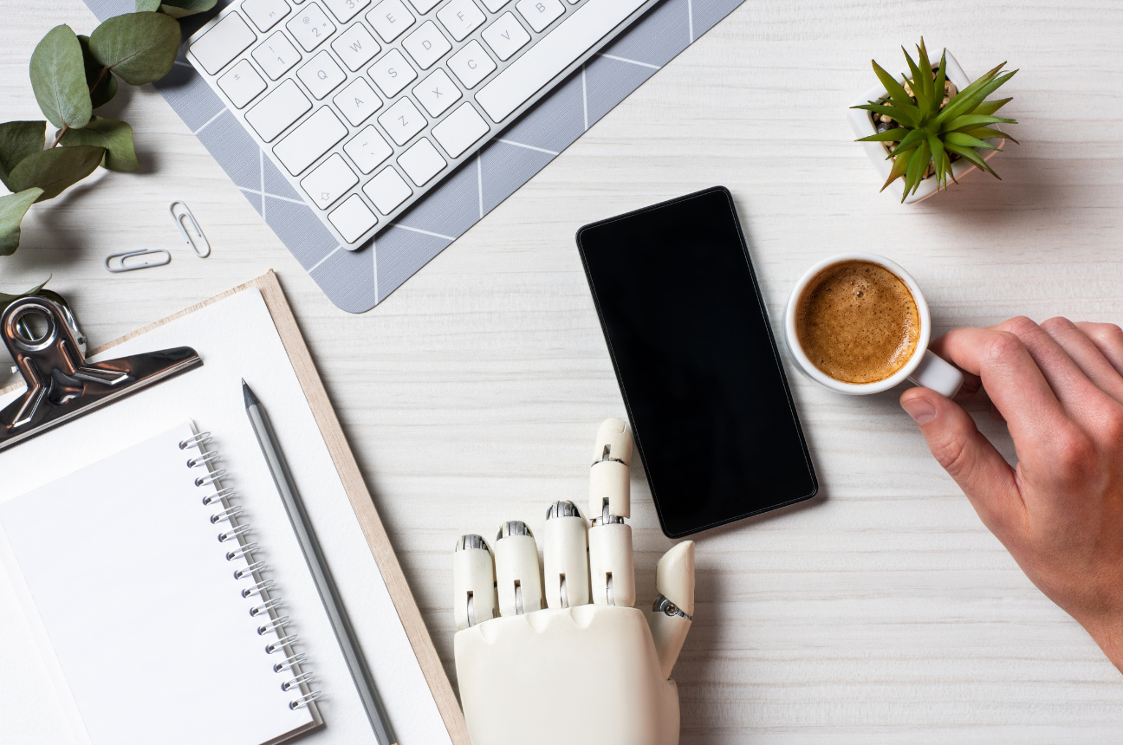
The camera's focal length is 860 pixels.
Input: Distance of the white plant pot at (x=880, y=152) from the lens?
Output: 15.7 in.
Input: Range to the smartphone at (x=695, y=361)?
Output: 16.0 in.
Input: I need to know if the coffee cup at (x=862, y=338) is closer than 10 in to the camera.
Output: No.
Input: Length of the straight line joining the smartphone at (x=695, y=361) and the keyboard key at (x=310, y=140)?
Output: 8.1 in.
